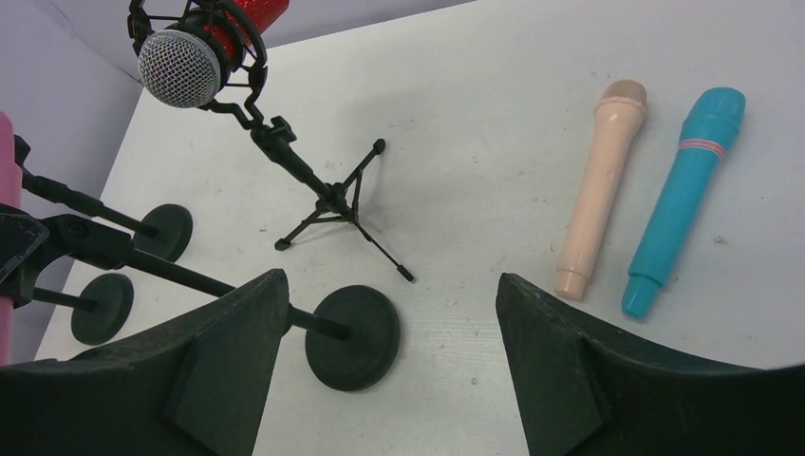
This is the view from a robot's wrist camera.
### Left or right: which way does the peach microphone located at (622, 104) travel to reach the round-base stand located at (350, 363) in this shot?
left

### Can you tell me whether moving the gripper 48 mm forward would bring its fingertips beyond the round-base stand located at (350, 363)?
Nope.

